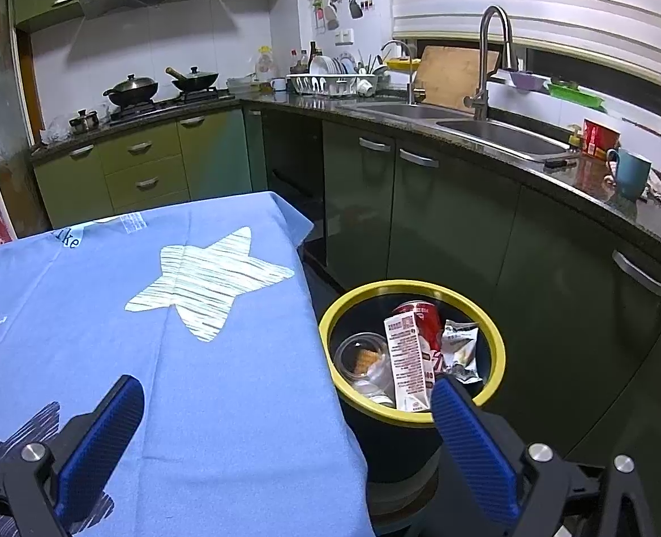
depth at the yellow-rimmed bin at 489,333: 16.4 in.
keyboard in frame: No.
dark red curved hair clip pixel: Not in view.
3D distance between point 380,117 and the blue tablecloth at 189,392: 38.4 in.
